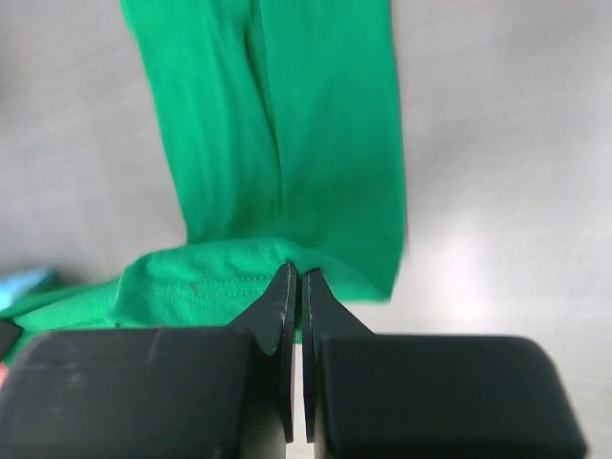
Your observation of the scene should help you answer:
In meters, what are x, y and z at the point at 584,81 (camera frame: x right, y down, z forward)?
(0.154, -0.082, 0.206)

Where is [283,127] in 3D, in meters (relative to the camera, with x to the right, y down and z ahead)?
(-0.018, -0.077, 0.284)

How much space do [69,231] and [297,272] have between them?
422 mm

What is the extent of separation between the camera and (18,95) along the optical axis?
418 millimetres

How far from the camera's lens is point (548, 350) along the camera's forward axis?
0.253 meters

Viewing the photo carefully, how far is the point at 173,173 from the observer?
1.144 ft

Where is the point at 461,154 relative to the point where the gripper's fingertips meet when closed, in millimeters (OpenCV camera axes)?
(103, -67, 93)

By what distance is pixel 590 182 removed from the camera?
0.217 metres

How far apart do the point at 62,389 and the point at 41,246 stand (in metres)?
0.555

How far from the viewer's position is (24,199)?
469 mm

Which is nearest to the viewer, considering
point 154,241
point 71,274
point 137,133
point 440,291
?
point 440,291

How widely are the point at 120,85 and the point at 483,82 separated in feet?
1.028

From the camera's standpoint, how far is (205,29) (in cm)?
29.4

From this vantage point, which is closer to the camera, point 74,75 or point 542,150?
point 542,150

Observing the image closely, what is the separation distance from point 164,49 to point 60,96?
15.8cm

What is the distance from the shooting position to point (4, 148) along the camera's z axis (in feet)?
1.501

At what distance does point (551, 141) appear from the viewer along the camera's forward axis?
22.0 centimetres

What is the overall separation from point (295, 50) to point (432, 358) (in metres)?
0.269

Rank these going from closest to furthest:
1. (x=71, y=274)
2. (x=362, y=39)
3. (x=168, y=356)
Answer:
(x=168, y=356) → (x=362, y=39) → (x=71, y=274)

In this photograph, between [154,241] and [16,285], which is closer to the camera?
[154,241]

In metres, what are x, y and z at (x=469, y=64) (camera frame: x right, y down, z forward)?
(0.099, -0.101, 0.227)

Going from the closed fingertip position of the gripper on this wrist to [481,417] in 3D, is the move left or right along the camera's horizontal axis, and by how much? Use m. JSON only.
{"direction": "right", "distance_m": 0.017}

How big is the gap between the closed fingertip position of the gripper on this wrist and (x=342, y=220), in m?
0.142

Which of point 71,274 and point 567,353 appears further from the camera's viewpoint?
point 71,274

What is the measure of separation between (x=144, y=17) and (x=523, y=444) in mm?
379

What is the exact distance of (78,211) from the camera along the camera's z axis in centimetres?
42.9

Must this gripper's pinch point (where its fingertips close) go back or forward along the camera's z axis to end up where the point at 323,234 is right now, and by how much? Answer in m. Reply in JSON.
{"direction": "forward", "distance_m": 0.141}
